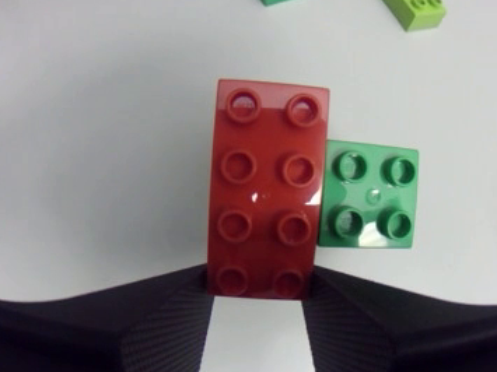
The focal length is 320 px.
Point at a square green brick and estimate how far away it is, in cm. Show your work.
Location: (368, 197)
Opposite edges: (365, 246), (374, 146)
Span in pixels = sqrt((374 - 365)^2 + (246 - 146)^2) = 100 px
Actual span ≈ 3.0 cm
Distance = focal length * actual span / span in pixels = 320 * 3.0 / 100 = 9.6 cm
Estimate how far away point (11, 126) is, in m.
0.170
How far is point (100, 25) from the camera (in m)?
0.187
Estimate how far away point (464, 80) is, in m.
0.175
